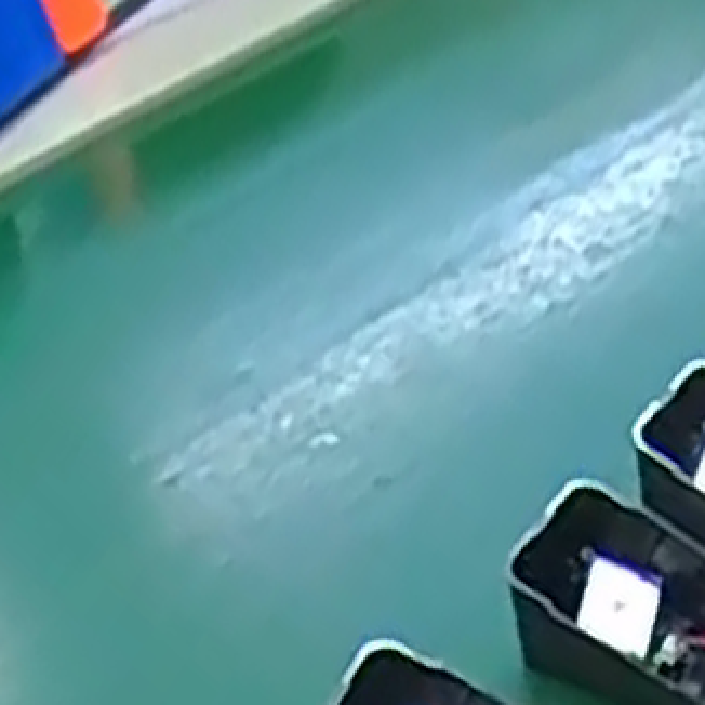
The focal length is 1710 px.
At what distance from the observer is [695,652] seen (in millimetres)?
433

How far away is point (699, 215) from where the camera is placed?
2.062ft

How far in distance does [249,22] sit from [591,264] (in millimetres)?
259

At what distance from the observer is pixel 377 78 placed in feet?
2.790

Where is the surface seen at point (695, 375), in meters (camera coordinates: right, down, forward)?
(0.100, 0.006, 0.493)

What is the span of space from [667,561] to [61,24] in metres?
0.392

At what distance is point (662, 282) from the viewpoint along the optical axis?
23.27 inches

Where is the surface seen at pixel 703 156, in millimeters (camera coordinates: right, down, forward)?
(134, -74, 654)

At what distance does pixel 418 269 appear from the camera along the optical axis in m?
0.610

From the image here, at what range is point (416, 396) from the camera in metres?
0.557

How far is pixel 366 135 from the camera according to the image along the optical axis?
0.844 meters

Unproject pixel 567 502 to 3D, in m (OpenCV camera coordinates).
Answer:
(0.058, 0.040, 0.458)

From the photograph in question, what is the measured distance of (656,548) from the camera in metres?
0.456

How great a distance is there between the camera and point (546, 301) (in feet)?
1.937
